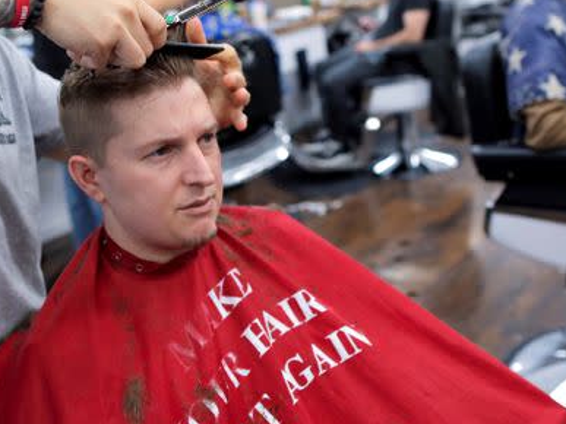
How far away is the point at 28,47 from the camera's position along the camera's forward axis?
11.4ft

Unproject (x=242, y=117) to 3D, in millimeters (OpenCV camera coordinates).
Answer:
(-61, -142, 1111)

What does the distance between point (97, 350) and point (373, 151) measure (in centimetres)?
383

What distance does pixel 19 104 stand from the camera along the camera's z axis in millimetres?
1091

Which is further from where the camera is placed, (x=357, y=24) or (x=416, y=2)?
(x=357, y=24)

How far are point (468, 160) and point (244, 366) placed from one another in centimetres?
354

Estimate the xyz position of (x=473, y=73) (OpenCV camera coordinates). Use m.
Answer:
(0.53, -0.38, 2.02)

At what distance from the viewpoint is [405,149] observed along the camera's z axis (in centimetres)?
434

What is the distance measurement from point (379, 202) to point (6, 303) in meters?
3.03

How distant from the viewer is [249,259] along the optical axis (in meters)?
1.20

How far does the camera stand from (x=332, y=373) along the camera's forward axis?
41.6 inches

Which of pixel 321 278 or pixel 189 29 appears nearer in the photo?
pixel 189 29

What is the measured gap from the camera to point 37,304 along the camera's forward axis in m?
1.08

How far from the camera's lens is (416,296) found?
2830 mm

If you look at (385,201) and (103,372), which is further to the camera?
(385,201)

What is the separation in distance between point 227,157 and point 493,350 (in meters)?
1.48

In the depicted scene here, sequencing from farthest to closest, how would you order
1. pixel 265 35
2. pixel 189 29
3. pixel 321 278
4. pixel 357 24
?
1. pixel 357 24
2. pixel 265 35
3. pixel 321 278
4. pixel 189 29

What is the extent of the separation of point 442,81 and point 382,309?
300cm

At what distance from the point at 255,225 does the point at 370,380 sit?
34cm

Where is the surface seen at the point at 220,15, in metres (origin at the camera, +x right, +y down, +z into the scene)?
(-0.33, -1.04, 3.89)

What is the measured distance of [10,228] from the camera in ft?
3.40

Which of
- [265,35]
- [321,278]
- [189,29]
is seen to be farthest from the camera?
[265,35]

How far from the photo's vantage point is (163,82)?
41.1 inches
